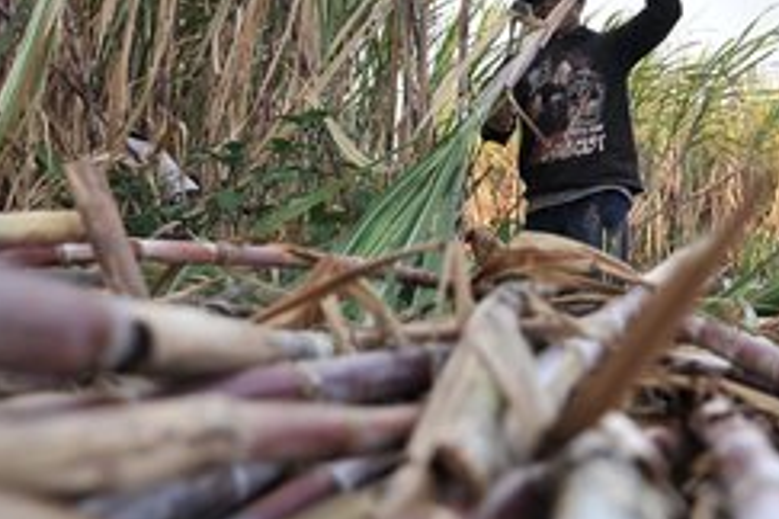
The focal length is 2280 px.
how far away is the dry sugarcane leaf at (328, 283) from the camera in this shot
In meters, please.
About 3.16 meters
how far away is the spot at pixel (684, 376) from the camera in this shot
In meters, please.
About 3.20 meters
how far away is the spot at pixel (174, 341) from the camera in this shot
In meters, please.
About 2.85 meters
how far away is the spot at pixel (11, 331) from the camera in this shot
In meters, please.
About 2.65 meters
